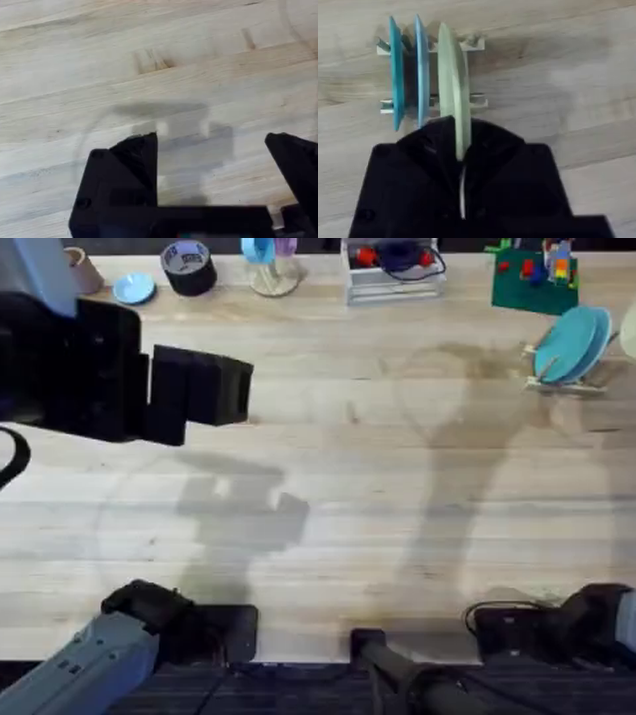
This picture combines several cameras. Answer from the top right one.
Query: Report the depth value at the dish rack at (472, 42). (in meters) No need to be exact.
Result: 0.37 m
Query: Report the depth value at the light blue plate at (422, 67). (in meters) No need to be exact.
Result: 0.26 m
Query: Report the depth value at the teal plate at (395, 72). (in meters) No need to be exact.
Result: 0.27 m
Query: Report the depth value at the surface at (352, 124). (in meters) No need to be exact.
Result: 0.37 m
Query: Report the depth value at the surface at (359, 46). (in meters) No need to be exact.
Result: 0.37 m
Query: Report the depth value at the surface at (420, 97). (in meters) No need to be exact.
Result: 0.27 m
